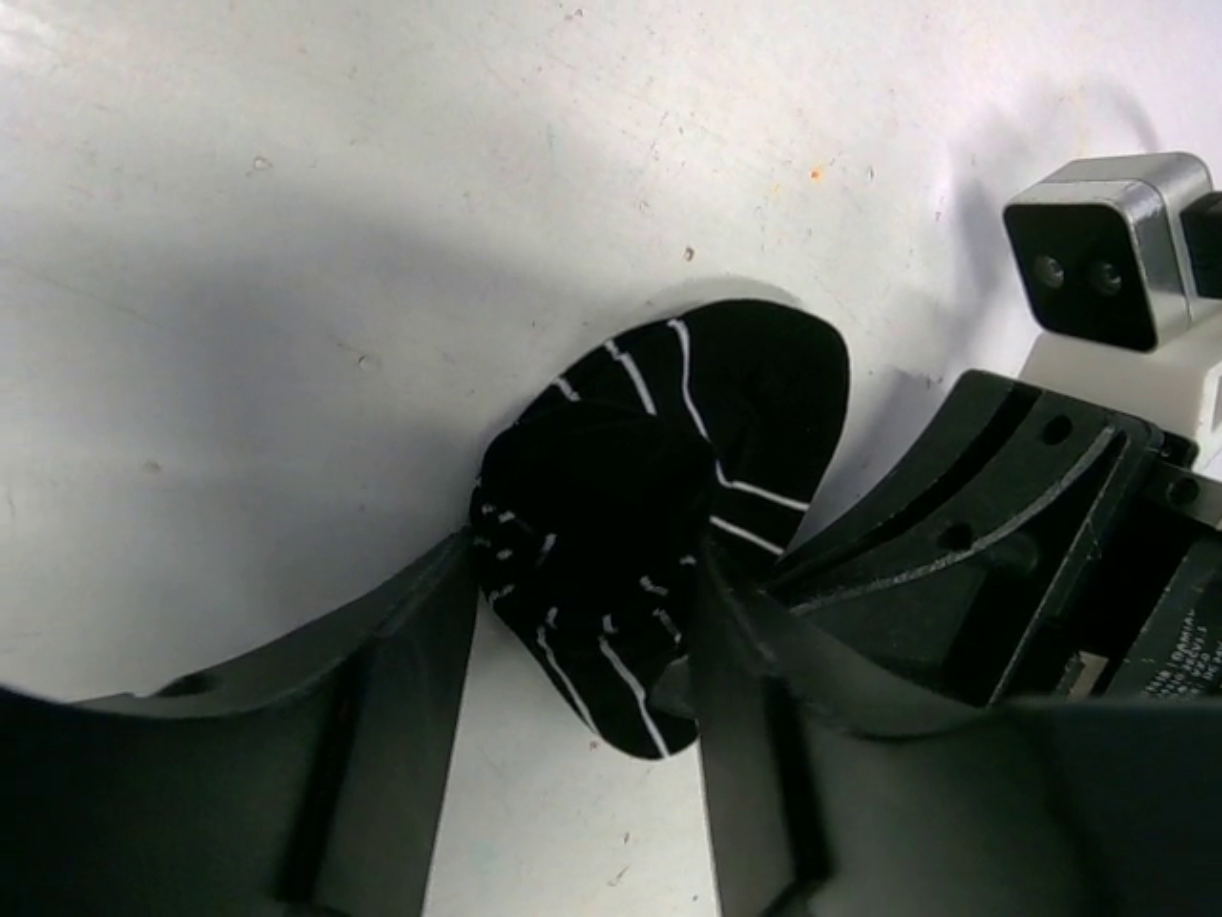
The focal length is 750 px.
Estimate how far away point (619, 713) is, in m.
0.182
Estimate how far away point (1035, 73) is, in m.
0.222
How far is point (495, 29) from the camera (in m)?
0.124
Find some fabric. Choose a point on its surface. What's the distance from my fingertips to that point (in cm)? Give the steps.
Where the fingertips would meet: pixel (578, 552), depth ~ 14.9 cm
Fabric: pixel (694, 409), depth ~ 17.1 cm
Forward = object depth - fingertip depth = 17.1 - 14.9 = 2.2 cm
Right of the fingertips ~ 2.5 cm
Down from the fingertips ~ -3.0 cm
Total distance = sqrt(forward**2 + right**2 + down**2) = sqrt(2.2**2 + 2.5**2 + (-3.0)**2) = 4.5 cm
